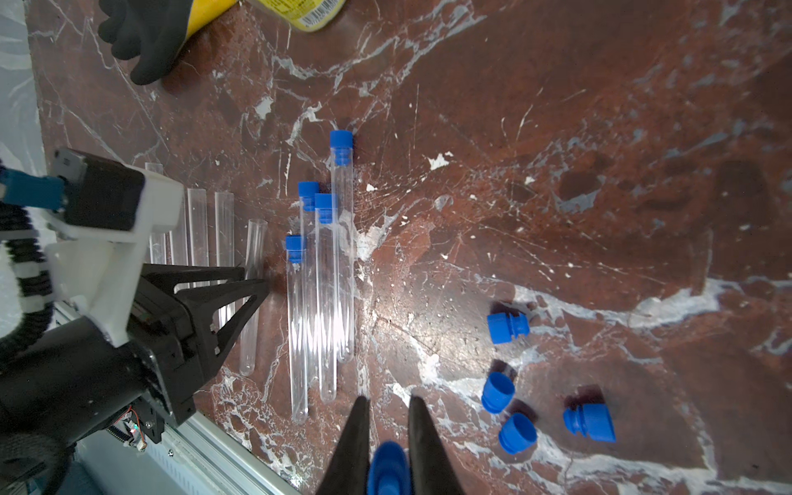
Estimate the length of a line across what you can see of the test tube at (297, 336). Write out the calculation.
True span ≈ 16.7 cm
Edges: (294, 235), (300, 423)
Span in the image = √((300 − 294)² + (423 − 235)²) = 188 px
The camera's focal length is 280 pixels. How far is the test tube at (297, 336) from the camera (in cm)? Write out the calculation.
Depth = focal length × true span ÷ span in the image = 280 × 16.7 ÷ 188 = 24.9 cm
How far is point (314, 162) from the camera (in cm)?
21.4
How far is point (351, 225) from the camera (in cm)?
20.4
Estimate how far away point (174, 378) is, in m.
0.161
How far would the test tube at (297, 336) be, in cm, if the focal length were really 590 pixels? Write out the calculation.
Depth = focal length × true span ÷ span in the image = 590 × 16.7 ÷ 188 = 52.4 cm
